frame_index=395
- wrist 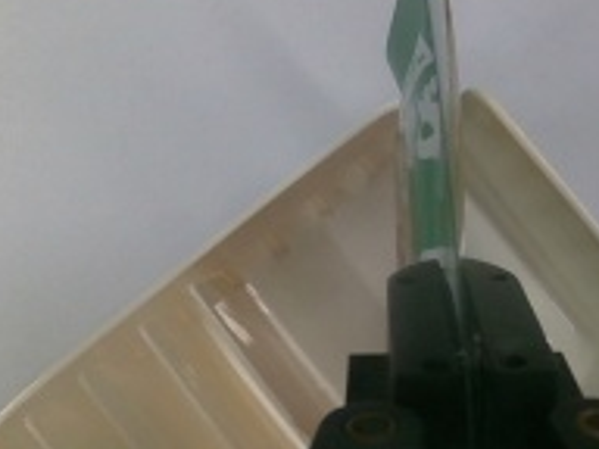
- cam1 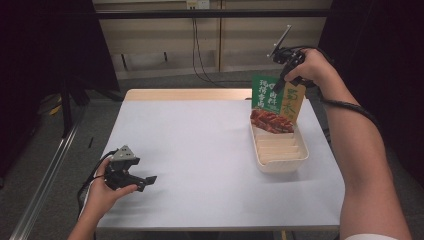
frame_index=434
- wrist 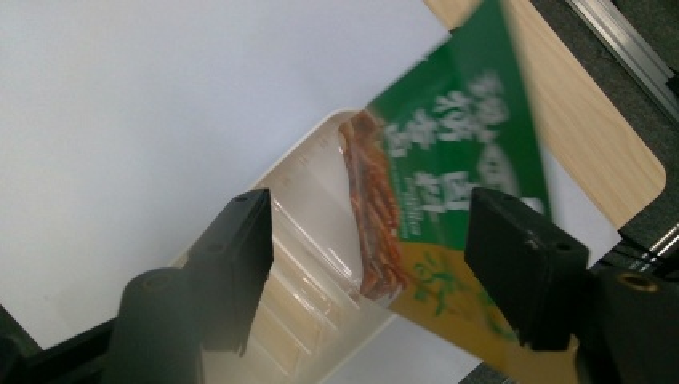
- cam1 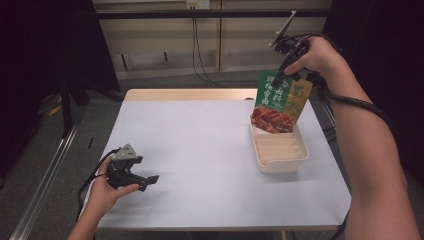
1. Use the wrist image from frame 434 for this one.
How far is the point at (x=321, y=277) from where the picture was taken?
approximately 33.5 centimeters
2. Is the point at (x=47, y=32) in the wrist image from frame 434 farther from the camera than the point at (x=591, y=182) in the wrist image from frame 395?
yes
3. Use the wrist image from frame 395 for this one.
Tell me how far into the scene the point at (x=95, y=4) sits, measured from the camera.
approximately 32.1 centimeters
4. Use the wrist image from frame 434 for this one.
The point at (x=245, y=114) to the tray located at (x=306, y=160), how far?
approximately 7.5 centimeters
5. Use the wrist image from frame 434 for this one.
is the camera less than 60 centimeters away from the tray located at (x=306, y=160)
yes
